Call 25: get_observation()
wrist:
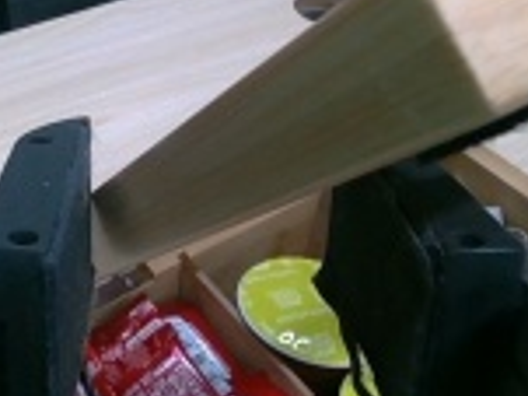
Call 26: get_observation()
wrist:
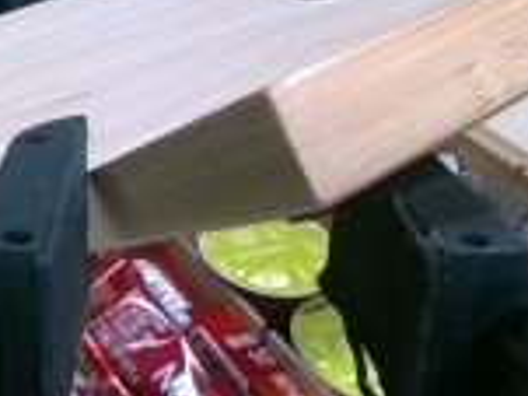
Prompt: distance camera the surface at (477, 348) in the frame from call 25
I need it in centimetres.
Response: 8.1 centimeters

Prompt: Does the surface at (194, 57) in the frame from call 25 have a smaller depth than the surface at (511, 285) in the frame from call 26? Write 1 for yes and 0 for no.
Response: 0

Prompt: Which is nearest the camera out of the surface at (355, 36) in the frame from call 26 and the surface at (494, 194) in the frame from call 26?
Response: The surface at (494, 194) in the frame from call 26

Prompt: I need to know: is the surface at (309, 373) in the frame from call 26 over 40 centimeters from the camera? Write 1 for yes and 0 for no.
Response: 0

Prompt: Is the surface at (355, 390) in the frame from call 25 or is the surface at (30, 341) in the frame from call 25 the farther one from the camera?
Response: The surface at (355, 390) in the frame from call 25

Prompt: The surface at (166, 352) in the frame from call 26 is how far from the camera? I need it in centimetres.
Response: 24.1 centimeters

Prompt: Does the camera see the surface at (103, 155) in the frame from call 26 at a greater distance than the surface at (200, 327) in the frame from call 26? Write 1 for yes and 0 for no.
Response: 1

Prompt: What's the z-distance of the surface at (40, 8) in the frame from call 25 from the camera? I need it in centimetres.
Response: 162.5 centimeters

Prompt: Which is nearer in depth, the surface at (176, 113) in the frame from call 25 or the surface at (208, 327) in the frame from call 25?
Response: The surface at (208, 327) in the frame from call 25

